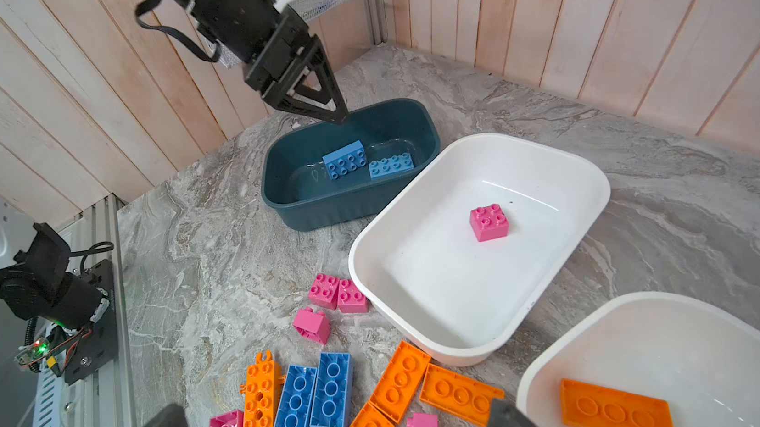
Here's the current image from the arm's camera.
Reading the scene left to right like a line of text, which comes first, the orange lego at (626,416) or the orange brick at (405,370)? The orange brick
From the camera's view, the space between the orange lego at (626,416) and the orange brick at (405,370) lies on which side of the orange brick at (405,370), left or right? Right
